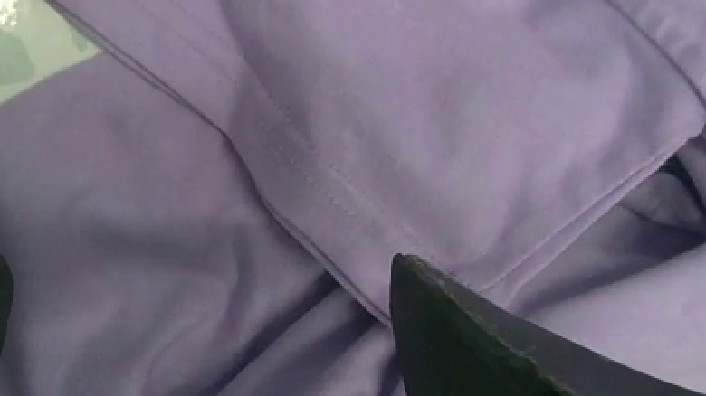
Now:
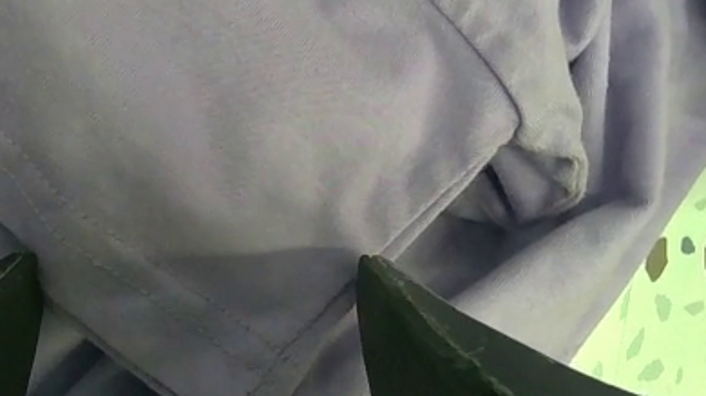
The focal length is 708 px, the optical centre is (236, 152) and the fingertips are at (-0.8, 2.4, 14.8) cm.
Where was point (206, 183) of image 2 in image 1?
[424, 148]
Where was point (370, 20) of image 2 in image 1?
[570, 33]
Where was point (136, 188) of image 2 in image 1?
[371, 147]
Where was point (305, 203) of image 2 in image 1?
[505, 172]
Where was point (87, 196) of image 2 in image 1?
[334, 149]
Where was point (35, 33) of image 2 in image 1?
[305, 29]
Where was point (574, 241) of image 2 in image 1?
out of view
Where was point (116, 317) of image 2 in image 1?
[347, 247]
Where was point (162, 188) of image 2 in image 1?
[390, 149]
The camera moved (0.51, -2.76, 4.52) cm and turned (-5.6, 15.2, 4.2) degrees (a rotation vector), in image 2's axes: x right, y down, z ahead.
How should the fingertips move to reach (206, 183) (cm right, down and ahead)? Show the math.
In image 1: (424, 148)
Lens distortion: small
Corrected for the turn = (424, 148) rotated by (5.6, -15.2, -4.2) degrees = (229, 73)
Shift in y = 73 - 183 = -110 px
Pixels from centre = 73 - 152 = -79 px
Depth = (focal length · move down - pixels from centre · move ahead) / shift = (708 · (-2.76) - (-79) · 4.52) / (-110) = (-1954.08 - (-357.08)) / (-110) = -1597 / (-110) = 14.5 cm
Right of the camera = (x - centre x) · depth / focal length = (206 - 236) · 14.5 / 708 = -0.6 cm
Down from the camera = (y - centre y) · depth / focal length = (183 - 152) · 14.5 / 708 = 0.6 cm
Offset = (right, down, depth) - fingertips = (-0.6, 0.6, 14.5) - (-0.8, 2.4, 14.8) = (0.2, -1.8, -0.3) cm
Is that point where the fingertips would close? maybe
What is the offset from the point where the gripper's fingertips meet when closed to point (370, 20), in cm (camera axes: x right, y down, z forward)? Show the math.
In image 1: (570, 33)
Lens distortion: small
Corrected for the turn = (570, 33) rotated by (5.6, -15.2, -4.2) degrees = (355, -43)
Shift in y = -43 - 20 = -63 px
Pixels from centre = -43 - 152 = -195 px
Depth = (focal length · move down - pixels from centre · move ahead) / shift = (708 · (-2.76) - (-195) · 4.52) / (-63) = (-1954.08 - (-881.4)) / (-63) = -1072.68 / (-63) = 17.0 cm
Right of the camera = (x - centre x) · depth / focal length = (370 - 236) · 17.0 / 708 = 3.2 cm
Down from the camera = (y - centre y) · depth / focal length = (20 - 152) · 17.0 / 708 = -3.2 cm
Offset = (right, down, depth) - fingertips = (3.2, -3.2, 17.0) - (-0.8, 2.4, 14.8) = (4.0, -5.6, 2.2) cm
Is that point where the fingertips would close? no
